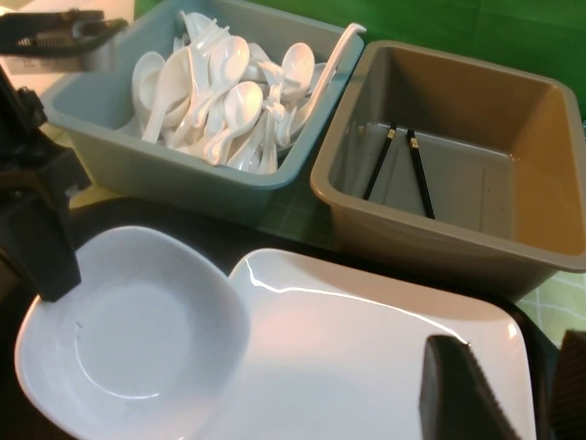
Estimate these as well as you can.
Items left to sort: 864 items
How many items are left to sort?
864 items
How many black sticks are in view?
Two
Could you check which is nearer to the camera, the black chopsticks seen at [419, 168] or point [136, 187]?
Point [136, 187].
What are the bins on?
A green checked cloth
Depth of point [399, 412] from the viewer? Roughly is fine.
About 39 cm.
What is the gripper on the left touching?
It is touching the rim of the white bowl.
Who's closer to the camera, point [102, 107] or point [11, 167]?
Point [11, 167].
